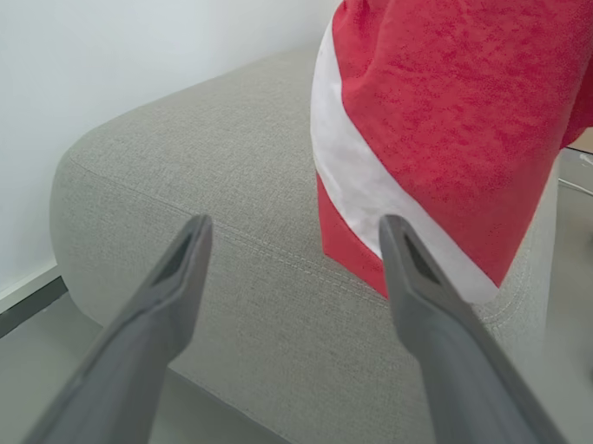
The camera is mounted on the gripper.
What's the additional depth of the seat @ x=240, y=188 compared with point x=449, y=297? Roughly is fine. Answer in a sentence.
Answer: The seat @ x=240, y=188 is more remote from the camera than point x=449, y=297 by 34 cm.
Point x=238, y=183 is less than 60 cm from camera, true? True or false?
Answer: true
Point x=273, y=414 and point x=453, y=348: which is further from the camera? Answer in a sentence.
Answer: Of point x=273, y=414 and point x=453, y=348, the more remote from the camera is point x=273, y=414.
How much farther away does point x=44, y=146 sit than point x=366, y=178? Roughly is fine. Answer in a sentence.
Answer: The distance from the camera to point x=44, y=146 minus the distance to point x=366, y=178 comes out to 38 cm.
Between point x=238, y=183 and point x=274, y=332, how far is it? Roughly is fine. Answer in a sentence.
Answer: The Euclidean distance from point x=274, y=332 to point x=238, y=183 measures 15 cm.
